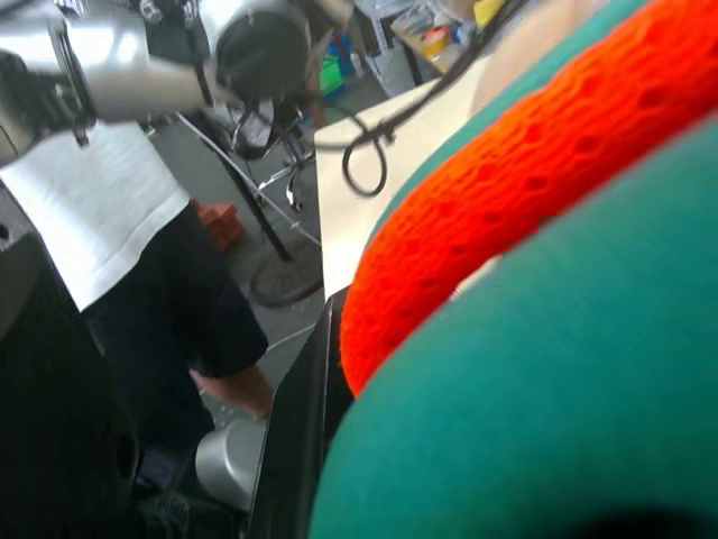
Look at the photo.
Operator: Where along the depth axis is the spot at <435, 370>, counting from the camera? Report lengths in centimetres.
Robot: Approximately 6.2 centimetres.
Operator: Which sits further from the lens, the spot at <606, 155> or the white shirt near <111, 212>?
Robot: I think the white shirt near <111, 212>.
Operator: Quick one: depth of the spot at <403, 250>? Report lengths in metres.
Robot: Approximately 0.066 metres.
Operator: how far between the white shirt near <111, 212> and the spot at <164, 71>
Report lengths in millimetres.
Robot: Estimated: 399 millimetres.
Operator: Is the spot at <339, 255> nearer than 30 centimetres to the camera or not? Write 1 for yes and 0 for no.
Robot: 0
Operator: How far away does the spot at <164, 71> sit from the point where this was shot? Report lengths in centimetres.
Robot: 26.9 centimetres from the camera.
